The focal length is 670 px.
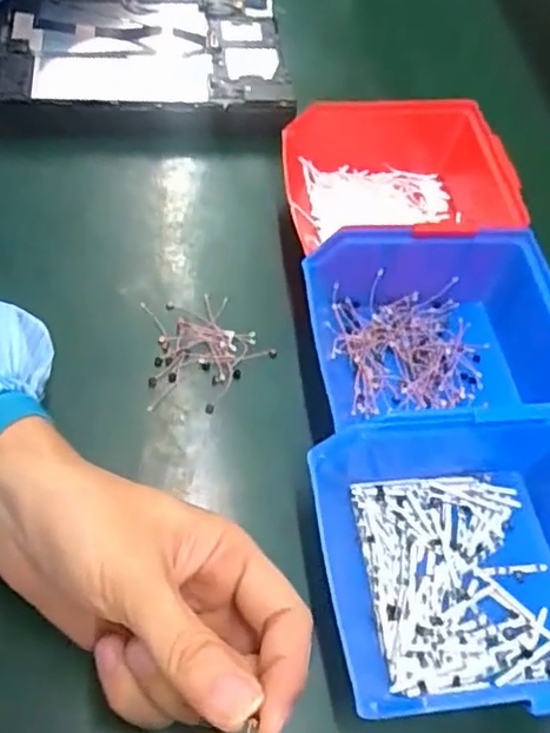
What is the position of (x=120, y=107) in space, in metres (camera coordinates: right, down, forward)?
(-0.116, -0.194, 0.488)

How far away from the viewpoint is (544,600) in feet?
1.178

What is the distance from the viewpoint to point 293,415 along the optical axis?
40.5 centimetres

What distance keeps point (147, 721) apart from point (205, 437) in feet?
0.538

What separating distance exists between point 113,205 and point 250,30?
216 millimetres

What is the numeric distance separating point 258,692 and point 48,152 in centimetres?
41.0

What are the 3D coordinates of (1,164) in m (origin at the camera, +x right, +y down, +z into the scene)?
(-0.203, -0.151, 0.477)

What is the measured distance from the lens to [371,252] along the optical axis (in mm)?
406

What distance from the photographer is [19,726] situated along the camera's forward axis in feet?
1.013

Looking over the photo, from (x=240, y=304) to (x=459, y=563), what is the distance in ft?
0.640

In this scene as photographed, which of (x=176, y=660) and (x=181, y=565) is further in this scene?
(x=181, y=565)

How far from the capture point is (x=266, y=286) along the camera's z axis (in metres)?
0.439

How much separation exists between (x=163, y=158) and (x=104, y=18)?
5.70 inches

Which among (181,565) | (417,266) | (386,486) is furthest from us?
(417,266)

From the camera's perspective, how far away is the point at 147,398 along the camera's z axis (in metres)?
0.390

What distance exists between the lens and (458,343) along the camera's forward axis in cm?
43.2

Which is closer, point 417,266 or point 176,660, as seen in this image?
point 176,660

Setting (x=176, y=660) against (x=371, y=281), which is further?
(x=371, y=281)

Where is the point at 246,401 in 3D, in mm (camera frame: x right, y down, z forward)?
(-18, 20, 403)

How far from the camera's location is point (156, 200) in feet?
1.543

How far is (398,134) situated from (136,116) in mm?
193

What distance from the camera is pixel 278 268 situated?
448 millimetres

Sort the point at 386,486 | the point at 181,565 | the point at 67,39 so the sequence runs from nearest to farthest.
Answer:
the point at 181,565 < the point at 386,486 < the point at 67,39
